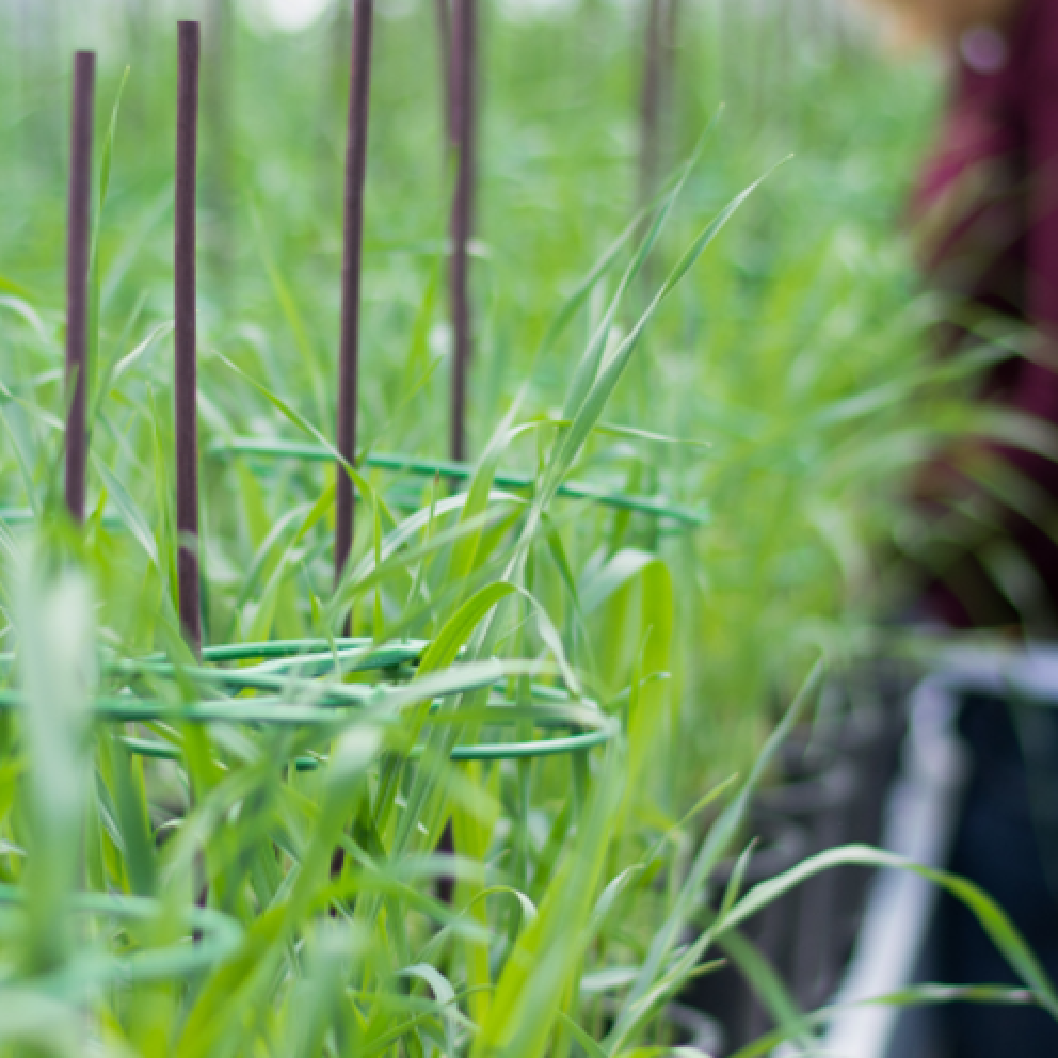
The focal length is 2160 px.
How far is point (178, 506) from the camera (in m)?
0.85
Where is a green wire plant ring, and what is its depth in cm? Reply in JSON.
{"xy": [263, 696], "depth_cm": 84.7}
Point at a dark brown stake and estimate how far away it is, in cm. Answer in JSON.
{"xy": [186, 333], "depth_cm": 83.4}
